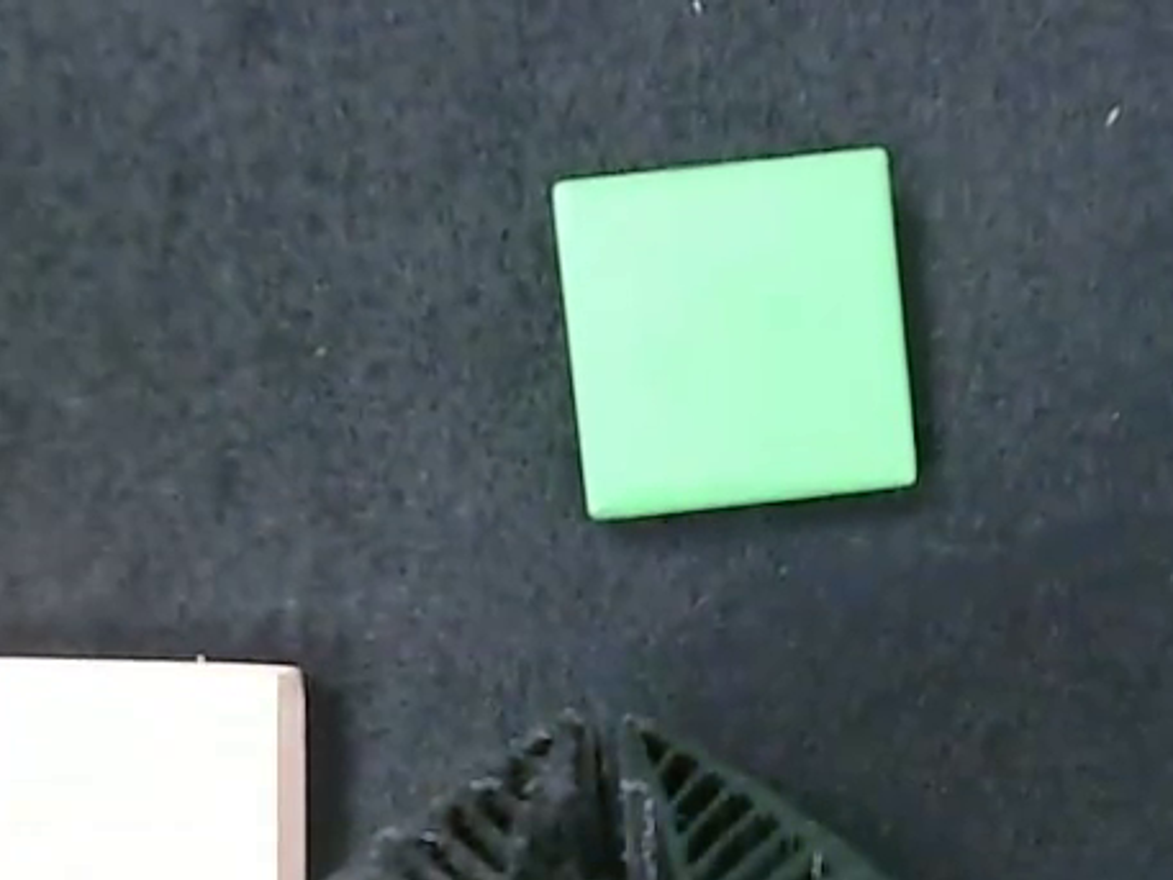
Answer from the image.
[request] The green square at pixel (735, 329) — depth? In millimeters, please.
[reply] 125 millimeters
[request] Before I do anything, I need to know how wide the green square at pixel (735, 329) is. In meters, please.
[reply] 0.036 meters
